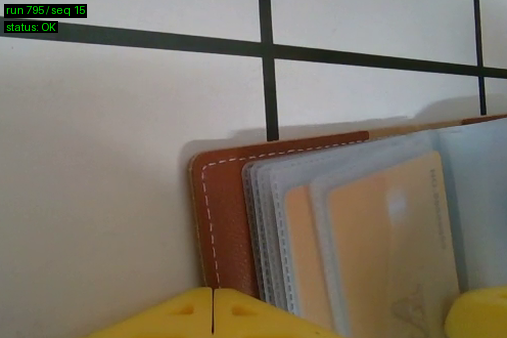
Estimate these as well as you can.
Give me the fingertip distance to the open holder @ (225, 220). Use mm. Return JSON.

{"answer_mm": 21}

